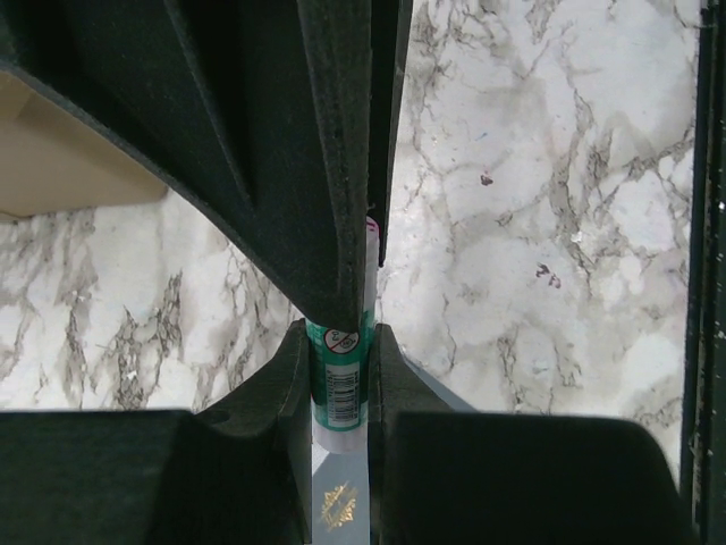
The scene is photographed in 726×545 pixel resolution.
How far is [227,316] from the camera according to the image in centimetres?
35.5

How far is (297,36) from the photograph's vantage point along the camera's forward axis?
0.069m

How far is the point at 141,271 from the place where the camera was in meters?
0.378

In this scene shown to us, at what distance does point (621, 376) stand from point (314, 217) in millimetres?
282

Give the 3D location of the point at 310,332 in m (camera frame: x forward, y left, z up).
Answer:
(0.126, 0.016, -0.015)

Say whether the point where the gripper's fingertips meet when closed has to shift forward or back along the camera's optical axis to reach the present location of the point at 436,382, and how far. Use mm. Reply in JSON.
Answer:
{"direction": "forward", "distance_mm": 166}

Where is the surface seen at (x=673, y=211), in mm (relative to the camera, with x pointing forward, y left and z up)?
(307, -214, 46)

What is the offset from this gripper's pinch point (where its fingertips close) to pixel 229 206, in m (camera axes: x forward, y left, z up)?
(-0.054, 0.022, 0.034)

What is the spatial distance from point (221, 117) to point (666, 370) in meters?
0.319

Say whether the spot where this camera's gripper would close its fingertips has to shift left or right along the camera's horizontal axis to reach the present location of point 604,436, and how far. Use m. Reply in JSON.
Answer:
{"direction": "right", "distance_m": 0.024}

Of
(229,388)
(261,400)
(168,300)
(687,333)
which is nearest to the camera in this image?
(261,400)

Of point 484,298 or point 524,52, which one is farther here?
point 524,52

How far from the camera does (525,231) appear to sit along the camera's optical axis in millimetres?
323

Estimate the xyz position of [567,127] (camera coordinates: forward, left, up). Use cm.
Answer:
(33.2, -15.1, 11.3)

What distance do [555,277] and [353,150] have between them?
27.3cm

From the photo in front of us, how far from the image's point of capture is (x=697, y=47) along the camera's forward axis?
0.326 metres

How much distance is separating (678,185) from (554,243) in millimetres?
95

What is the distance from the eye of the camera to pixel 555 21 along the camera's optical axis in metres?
0.351

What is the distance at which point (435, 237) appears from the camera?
0.335 meters

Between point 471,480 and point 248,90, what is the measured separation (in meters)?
0.072

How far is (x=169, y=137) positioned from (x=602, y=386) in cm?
30.2

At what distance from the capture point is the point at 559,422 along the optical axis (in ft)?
0.107

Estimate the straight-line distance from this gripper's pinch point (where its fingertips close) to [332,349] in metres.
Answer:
0.026

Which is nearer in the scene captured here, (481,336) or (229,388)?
(481,336)

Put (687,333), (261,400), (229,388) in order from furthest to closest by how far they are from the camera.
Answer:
(229,388)
(687,333)
(261,400)

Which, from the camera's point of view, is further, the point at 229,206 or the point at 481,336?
the point at 481,336

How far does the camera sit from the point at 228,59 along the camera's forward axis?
0.073 meters
